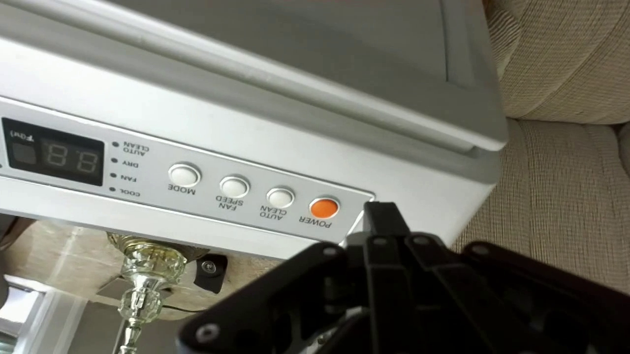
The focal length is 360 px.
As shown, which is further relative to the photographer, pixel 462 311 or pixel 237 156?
pixel 237 156

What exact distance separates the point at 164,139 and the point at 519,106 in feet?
2.22

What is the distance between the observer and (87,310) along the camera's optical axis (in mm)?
1108

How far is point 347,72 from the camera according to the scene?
17.5 centimetres

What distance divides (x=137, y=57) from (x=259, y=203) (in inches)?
3.65

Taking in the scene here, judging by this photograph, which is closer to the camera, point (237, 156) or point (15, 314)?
point (237, 156)

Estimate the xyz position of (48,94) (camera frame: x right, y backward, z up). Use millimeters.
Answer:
(-112, -150, 35)

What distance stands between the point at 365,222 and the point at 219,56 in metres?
0.10

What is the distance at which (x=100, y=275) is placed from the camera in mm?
873

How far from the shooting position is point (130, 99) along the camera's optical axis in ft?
0.51

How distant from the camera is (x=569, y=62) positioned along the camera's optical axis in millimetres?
584

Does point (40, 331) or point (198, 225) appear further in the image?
point (40, 331)

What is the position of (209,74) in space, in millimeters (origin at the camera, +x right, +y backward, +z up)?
(-49, -164, 48)

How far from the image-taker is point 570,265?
633 mm

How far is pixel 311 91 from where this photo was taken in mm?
173

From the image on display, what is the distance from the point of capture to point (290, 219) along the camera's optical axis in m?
0.21

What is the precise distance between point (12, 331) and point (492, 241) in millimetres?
1247
